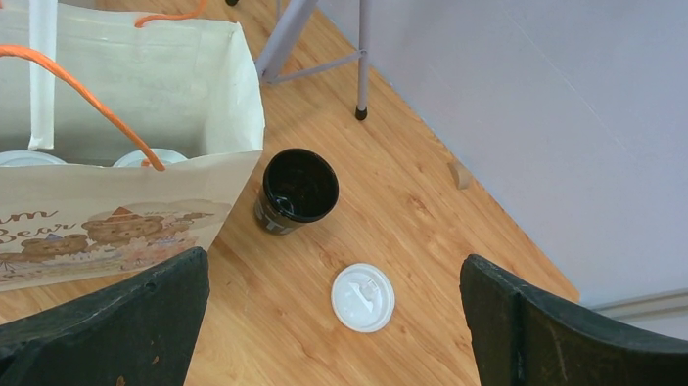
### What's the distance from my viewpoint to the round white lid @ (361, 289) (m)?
0.579

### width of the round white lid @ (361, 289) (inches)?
3.7

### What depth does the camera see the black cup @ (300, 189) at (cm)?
54.2

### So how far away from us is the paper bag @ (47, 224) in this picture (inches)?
11.5

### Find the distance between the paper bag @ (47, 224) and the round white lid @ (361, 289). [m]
0.381

